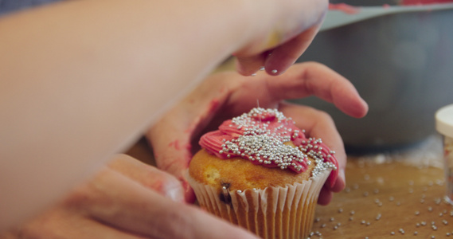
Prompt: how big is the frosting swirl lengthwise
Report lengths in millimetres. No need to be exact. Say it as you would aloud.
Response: Sixty-two millimetres.

